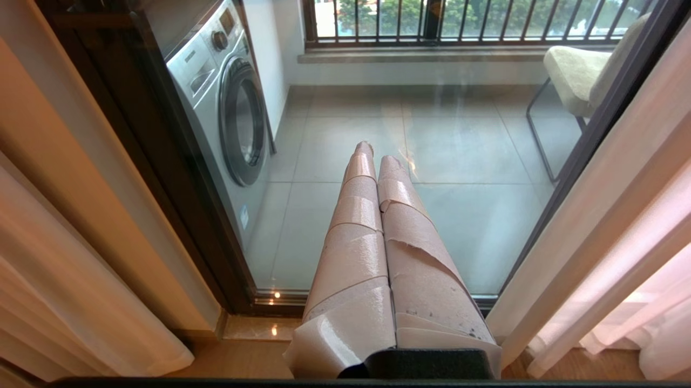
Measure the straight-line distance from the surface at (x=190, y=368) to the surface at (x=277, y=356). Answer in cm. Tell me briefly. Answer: Looks like 28.2 cm.
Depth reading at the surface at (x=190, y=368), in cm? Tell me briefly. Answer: Roughly 111.3 cm.
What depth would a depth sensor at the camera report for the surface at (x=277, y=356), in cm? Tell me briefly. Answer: Around 112.1 cm.
